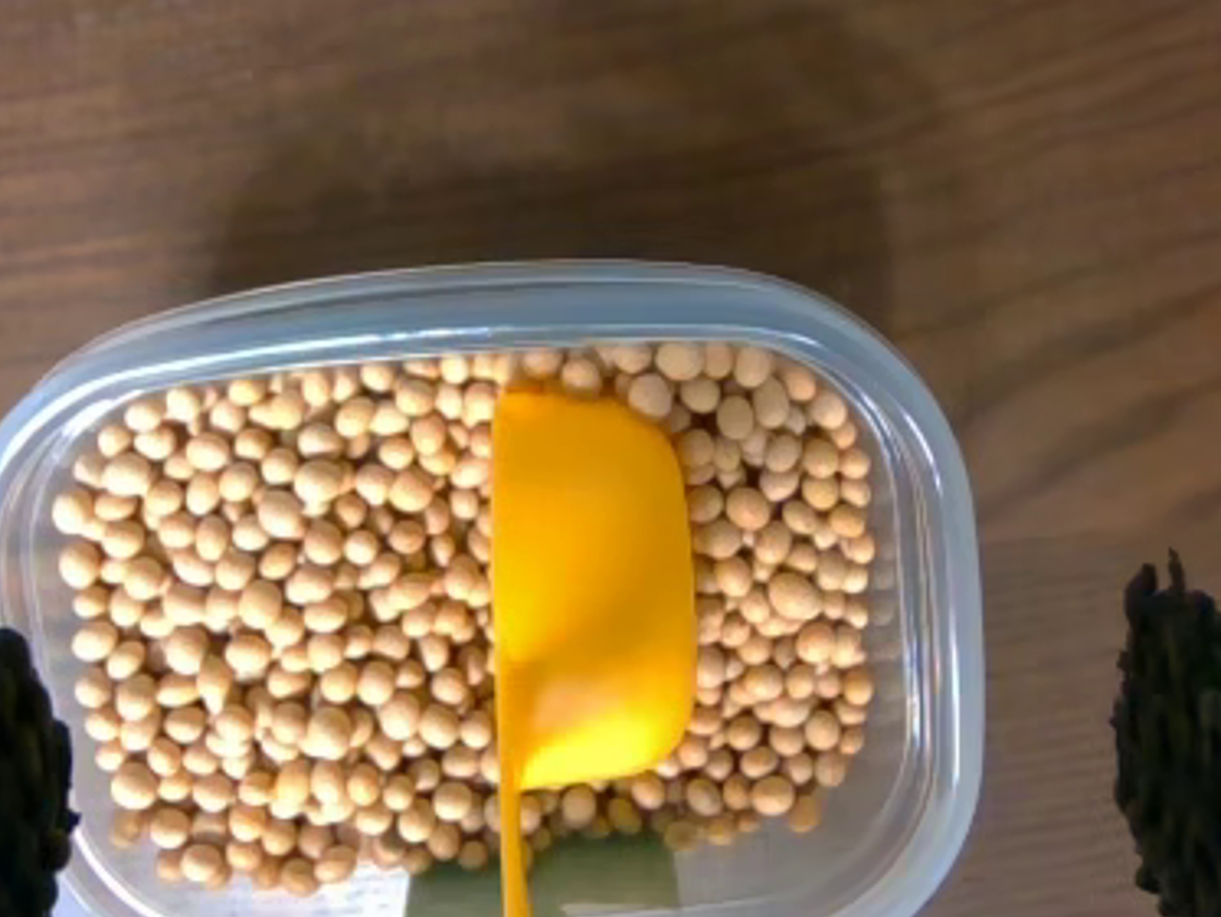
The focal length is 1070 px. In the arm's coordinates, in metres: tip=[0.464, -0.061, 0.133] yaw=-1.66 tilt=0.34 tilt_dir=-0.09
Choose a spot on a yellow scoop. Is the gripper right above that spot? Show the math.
Yellow scoop: at (590, 522)
Where the gripper would land: (557, 522)
Gap right in the image ~ 0.005 m
Gap up in the image ~ -0.001 m
Image right, in the arm's axes = (cos(yaw), sin(yaw)) = (cos(-1.66), sin(-1.66)) = (-0.089, -0.996)
Image up, in the arm's axes = (-sin(yaw), cos(yaw)) = (0.996, -0.089)
Move = gap right * image right + gap up * image up = 0.005 * (-0.089, -0.996) + (-0.001) * (0.996, -0.089) = (-0.001, -0.005) m
Goal = tip + move = (0.464, -0.061) + (-0.001, -0.005) = (0.463, -0.066) m
Length of the move = sqrt((-0.001)**2 + (-0.005)**2) = 0.005 m
Lined up (within 0.02 m)? 0.005 < 0.02, so yes
